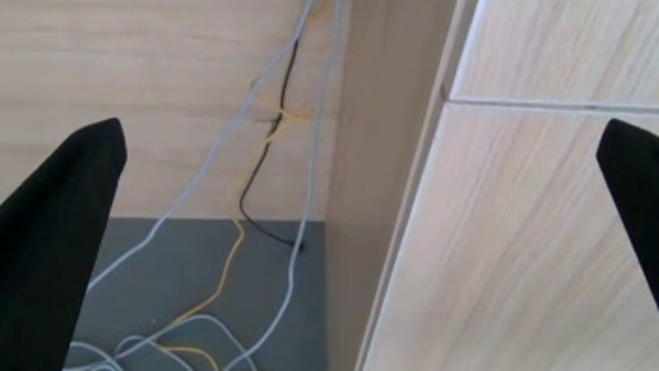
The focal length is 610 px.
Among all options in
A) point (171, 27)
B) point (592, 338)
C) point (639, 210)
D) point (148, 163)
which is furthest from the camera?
point (148, 163)

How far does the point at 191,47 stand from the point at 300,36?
6.62 inches

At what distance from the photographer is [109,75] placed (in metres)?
0.977

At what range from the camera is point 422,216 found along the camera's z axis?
0.506m

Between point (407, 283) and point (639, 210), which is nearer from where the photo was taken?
point (639, 210)

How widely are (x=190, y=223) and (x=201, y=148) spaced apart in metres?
0.205

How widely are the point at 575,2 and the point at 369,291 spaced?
370 millimetres

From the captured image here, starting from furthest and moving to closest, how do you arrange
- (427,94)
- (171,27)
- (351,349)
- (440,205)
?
(171,27) → (351,349) → (440,205) → (427,94)

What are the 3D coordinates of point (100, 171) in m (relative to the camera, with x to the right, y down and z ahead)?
(-0.043, -0.002, 0.114)

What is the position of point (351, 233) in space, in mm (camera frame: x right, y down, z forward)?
(27, 64, 797)

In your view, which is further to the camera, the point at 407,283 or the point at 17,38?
the point at 17,38

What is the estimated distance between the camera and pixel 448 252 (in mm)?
547

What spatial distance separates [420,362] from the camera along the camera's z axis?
698 millimetres

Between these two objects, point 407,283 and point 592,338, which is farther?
point 592,338

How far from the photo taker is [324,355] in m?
1.112

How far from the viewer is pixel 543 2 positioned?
34.3cm

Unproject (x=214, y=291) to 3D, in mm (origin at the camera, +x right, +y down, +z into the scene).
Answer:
(-216, 201, 1164)

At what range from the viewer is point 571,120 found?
1.396 feet

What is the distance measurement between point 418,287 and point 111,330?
729mm

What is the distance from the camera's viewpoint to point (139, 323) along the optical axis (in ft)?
3.676

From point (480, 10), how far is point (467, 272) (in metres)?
0.293

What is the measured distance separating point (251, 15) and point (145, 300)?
22.66 inches

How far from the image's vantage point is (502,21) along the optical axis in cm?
35.4
